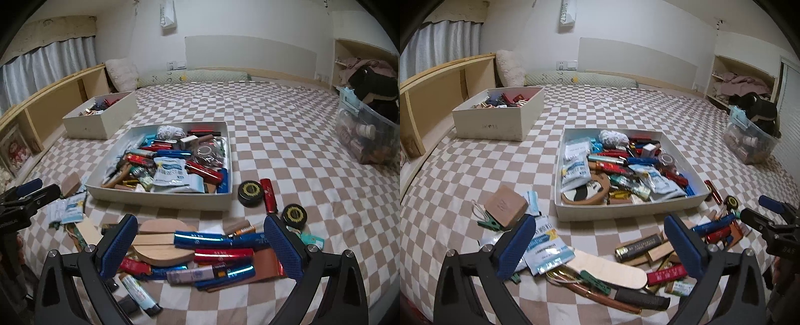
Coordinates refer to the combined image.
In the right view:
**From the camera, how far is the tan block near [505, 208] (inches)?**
8.8

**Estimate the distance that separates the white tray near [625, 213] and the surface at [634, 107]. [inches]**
25.6

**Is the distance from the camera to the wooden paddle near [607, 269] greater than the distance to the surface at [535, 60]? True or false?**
false

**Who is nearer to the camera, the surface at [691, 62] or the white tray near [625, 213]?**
white tray near [625, 213]

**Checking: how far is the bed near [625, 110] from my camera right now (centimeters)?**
68.9

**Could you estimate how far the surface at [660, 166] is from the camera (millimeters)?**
349

